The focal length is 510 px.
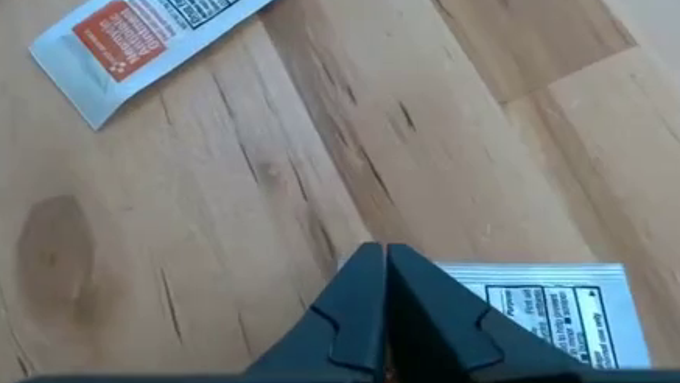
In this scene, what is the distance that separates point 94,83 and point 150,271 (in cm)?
3.9

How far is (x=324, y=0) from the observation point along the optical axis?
107 mm

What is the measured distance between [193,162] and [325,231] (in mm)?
28

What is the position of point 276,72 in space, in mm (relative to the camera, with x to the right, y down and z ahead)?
(-13, -24, 102)

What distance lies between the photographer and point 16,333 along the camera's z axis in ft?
0.282

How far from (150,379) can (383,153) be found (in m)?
0.071

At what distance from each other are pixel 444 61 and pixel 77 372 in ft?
0.298

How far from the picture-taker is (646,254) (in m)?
0.101

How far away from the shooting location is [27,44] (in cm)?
9.9

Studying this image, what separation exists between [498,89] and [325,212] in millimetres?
45

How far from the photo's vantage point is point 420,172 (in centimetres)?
10.0

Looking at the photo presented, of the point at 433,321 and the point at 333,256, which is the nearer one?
the point at 433,321

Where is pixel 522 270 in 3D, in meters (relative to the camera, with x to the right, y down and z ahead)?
(0.035, 0.015, 0.098)

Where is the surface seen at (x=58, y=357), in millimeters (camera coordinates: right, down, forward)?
(-48, 28, 86)

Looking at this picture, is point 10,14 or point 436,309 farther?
point 10,14

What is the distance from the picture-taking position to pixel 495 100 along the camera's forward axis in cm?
10.5

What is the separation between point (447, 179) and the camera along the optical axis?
10.0cm

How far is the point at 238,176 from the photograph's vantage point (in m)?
0.096

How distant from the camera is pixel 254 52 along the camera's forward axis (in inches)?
4.04

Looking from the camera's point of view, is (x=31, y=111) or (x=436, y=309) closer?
(x=436, y=309)

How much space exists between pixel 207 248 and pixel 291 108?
3.2 cm
